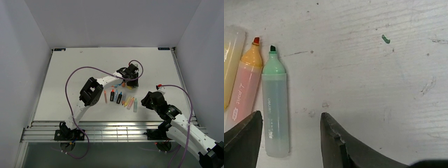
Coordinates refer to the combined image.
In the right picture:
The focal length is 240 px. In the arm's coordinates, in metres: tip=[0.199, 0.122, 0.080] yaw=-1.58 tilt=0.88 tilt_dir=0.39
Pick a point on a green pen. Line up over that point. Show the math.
Green pen: pixel (275, 102)
Where the gripper would land: (326, 104)
Gap right in the picture ≈ -0.047 m
Gap up in the picture ≈ -0.001 m
Picture right, in the arm's axes = (cos(yaw), sin(yaw)) = (cos(-1.58), sin(-1.58)) = (-0.009, -1.000)
Picture up, in the arm's axes = (-sin(yaw), cos(yaw)) = (1.000, -0.009)
Move = gap right × picture right + gap up × picture up = -0.047 × (-0.009, -1.000) + (-0.001) × (1.000, -0.009) = (-0.001, 0.047) m
New position = tip + move = (0.199, 0.122) + (-0.001, 0.047) = (0.198, 0.169) m
Length of the move = √((-0.001)² + 0.047²) = 0.047 m
Already lined up (within 0.02 m)? 0.047 ≥ 0.02, so no
